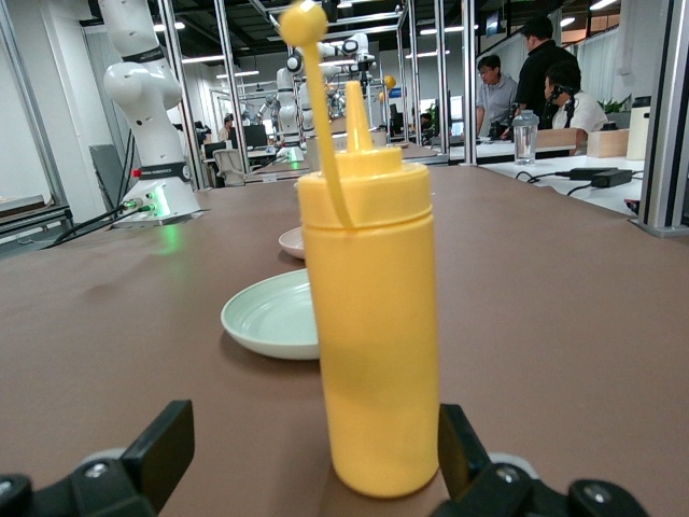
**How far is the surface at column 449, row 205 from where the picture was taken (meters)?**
0.940 meters

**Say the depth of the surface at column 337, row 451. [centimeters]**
21.8 centimeters

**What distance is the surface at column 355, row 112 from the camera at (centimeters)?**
17.4 centimeters

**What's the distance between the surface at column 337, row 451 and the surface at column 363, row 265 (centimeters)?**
11.0 centimeters

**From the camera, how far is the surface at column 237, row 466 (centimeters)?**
24.5 centimeters

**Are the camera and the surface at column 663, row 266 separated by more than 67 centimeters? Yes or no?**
no

